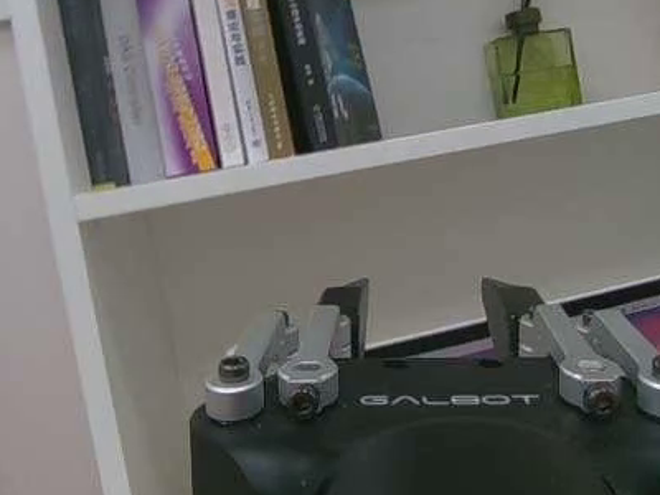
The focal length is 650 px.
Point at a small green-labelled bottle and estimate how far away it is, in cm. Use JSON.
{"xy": [533, 76], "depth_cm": 72.4}
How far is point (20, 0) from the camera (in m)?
0.442
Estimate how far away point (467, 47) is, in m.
0.746
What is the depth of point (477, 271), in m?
0.748
